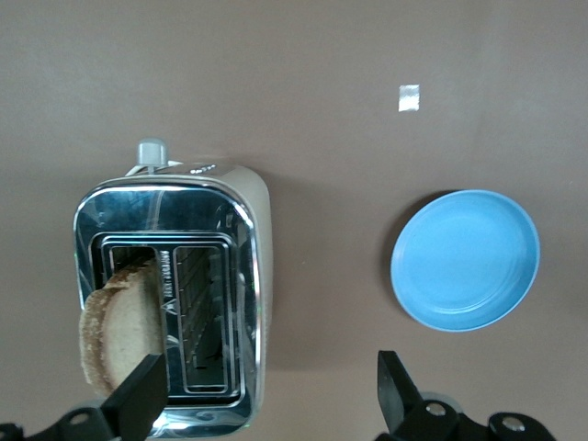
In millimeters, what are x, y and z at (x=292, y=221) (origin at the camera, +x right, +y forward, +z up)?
(-6, 475, 3)

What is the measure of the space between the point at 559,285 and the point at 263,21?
53.6 centimetres

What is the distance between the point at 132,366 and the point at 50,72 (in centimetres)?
36.5

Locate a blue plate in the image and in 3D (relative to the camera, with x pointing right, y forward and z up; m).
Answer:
[465,260], at (0.231, 0.487, -0.050)

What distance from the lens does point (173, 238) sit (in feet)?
0.94

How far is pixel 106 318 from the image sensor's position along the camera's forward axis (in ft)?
0.85

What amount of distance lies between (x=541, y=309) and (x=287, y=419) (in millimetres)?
415

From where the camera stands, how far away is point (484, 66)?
43.4 cm

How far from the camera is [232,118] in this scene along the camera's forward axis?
442 millimetres

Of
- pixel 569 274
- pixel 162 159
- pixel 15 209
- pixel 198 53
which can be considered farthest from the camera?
pixel 569 274

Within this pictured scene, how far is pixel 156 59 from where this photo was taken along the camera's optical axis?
0.42 meters

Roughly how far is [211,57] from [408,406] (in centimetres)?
42.8

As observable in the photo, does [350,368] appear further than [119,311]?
Yes

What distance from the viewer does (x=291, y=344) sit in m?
0.52

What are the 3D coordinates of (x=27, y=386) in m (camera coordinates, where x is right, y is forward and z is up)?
(-0.398, 0.521, -0.239)

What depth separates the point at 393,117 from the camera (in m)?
0.45

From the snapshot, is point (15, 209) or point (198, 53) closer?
point (198, 53)

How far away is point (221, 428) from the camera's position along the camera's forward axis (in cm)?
33.2

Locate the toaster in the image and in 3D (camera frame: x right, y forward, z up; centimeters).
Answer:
(243, 221), at (-4.3, 28.8, 0.2)
